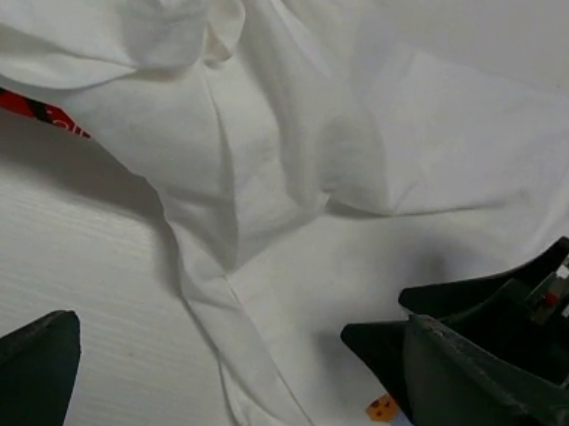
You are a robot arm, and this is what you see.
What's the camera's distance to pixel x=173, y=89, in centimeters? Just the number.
26.3
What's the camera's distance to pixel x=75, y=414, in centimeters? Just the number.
33.2
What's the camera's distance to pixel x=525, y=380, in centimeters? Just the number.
9.7
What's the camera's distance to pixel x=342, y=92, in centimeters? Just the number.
29.9
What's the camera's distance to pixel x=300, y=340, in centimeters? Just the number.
39.8
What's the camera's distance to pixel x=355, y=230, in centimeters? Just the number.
42.1
